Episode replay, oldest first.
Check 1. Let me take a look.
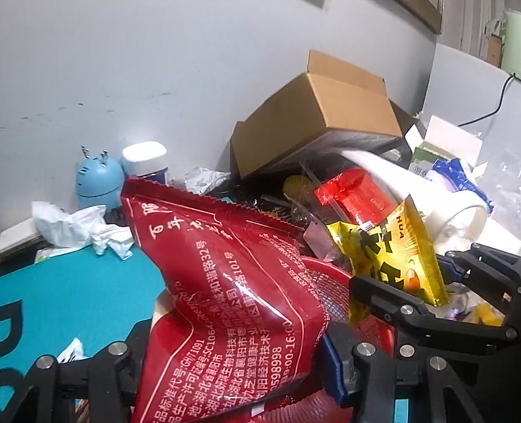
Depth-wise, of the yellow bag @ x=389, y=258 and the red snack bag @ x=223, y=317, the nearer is the red snack bag.
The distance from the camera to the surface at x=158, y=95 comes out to 37cm.
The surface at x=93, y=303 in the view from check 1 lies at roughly 25cm from the camera.
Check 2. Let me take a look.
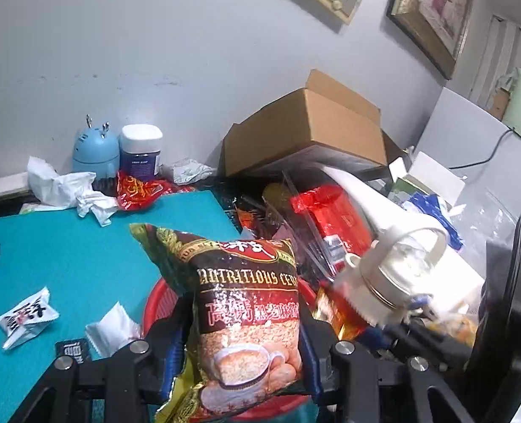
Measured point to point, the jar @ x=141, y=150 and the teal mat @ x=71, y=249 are 19cm apart.
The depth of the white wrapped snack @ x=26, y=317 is 16cm.
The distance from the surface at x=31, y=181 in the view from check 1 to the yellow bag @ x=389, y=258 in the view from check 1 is 48cm.
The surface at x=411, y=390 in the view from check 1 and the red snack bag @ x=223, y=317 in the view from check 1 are 7cm apart.
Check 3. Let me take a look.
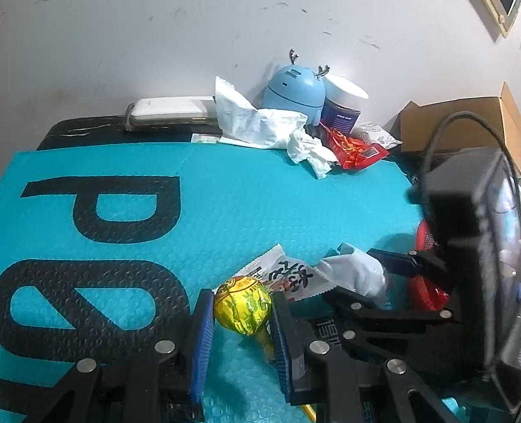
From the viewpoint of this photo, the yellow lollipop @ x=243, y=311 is 10cm away.
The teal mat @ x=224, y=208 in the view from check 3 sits 25cm from the camera.
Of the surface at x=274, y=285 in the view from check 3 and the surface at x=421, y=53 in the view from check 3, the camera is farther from the surface at x=421, y=53 in the view from check 3.
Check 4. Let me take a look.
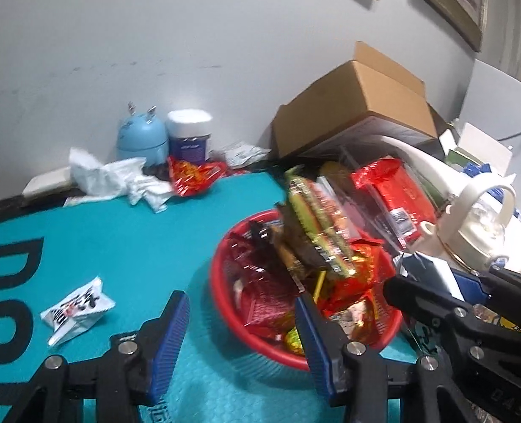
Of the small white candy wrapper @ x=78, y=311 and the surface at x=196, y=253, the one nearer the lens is the small white candy wrapper @ x=78, y=311.
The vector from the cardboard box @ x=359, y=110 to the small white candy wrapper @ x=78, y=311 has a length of 39cm.
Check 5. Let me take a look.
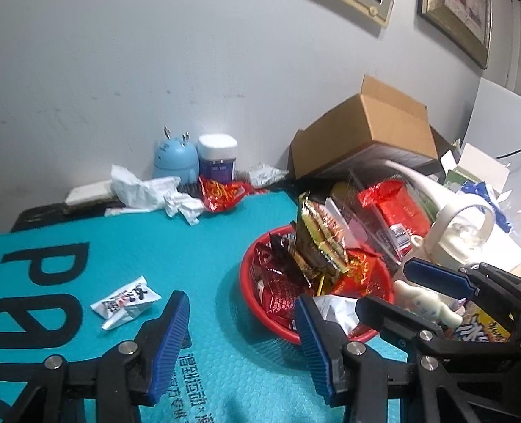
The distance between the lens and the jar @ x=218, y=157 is 46cm.
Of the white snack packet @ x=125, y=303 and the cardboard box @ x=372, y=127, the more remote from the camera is the cardboard box.
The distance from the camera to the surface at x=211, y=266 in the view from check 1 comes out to 8cm.
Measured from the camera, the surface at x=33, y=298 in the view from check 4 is 19cm away.
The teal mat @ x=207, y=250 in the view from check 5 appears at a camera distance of 37cm.
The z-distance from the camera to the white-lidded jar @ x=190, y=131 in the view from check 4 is 38cm.
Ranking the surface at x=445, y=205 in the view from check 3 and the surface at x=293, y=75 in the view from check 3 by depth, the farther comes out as the surface at x=293, y=75 in the view from check 3.
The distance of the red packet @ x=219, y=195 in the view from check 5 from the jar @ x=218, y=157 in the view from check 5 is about 8cm.
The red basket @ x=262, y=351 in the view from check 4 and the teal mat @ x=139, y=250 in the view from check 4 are 19cm apart.
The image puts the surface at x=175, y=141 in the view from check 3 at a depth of 30cm.
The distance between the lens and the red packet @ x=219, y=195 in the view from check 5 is 43cm.
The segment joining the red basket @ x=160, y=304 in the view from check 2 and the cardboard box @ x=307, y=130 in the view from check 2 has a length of 28cm.
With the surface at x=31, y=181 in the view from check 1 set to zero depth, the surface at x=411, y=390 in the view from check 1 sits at -24cm.
